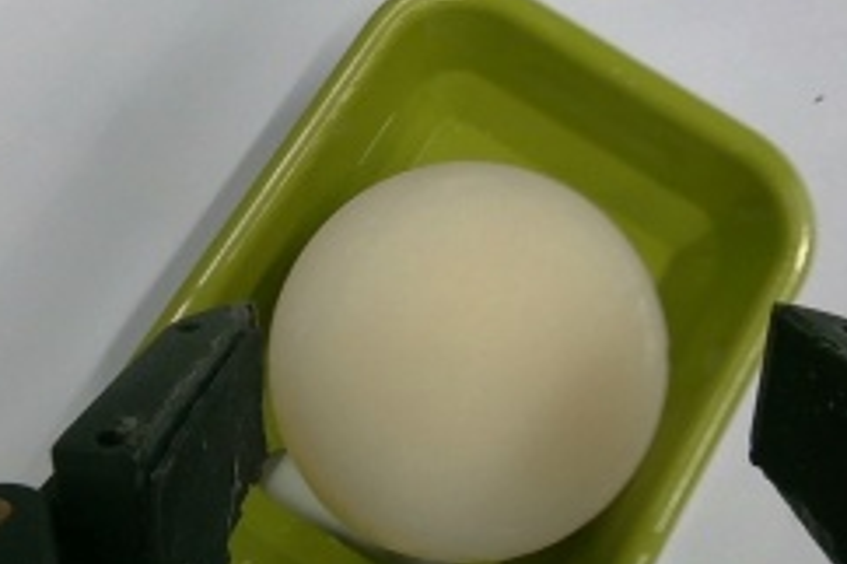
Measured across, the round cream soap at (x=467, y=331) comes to 6.6 centimetres.
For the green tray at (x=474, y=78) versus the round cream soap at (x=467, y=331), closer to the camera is the round cream soap.
